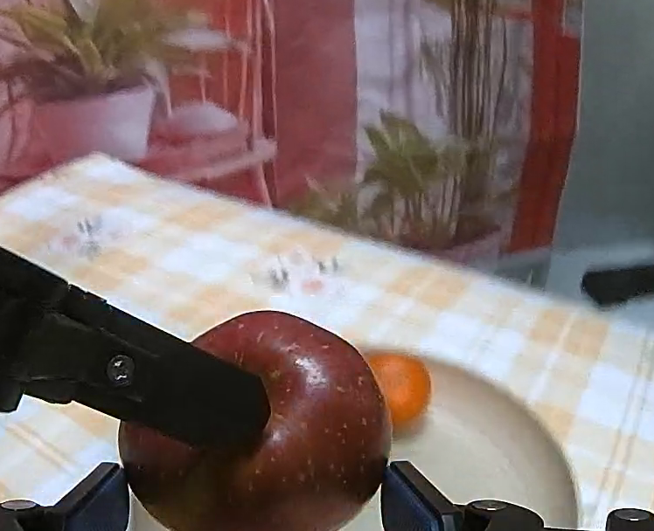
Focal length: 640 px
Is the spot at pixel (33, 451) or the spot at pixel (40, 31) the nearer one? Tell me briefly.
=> That's the spot at pixel (33, 451).
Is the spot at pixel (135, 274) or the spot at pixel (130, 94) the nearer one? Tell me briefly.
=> That's the spot at pixel (135, 274).
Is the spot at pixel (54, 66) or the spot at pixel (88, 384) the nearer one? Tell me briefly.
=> That's the spot at pixel (88, 384).
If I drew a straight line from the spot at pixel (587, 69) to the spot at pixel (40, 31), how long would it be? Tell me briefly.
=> The distance is about 1.078 m.
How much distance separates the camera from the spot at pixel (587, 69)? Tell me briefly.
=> It's 1.264 m away.
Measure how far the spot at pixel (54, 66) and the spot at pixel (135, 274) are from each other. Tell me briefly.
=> Roughly 0.336 m.
